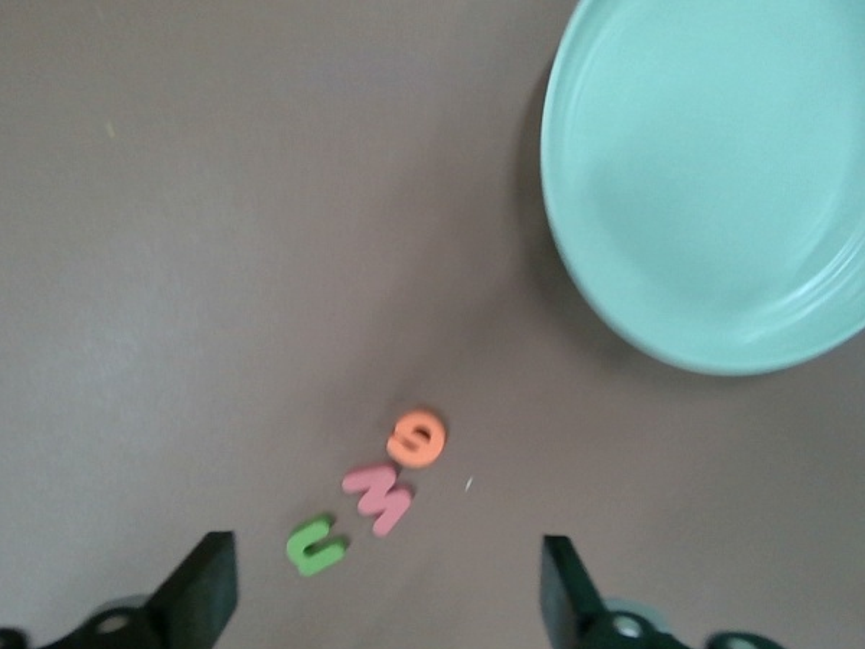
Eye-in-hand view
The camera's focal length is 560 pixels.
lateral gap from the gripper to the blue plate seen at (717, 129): 14.3 cm to the right
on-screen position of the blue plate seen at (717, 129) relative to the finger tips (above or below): above
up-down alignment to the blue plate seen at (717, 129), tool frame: 14.9 cm up
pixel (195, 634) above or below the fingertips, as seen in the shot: below
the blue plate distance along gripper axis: 10.5 cm
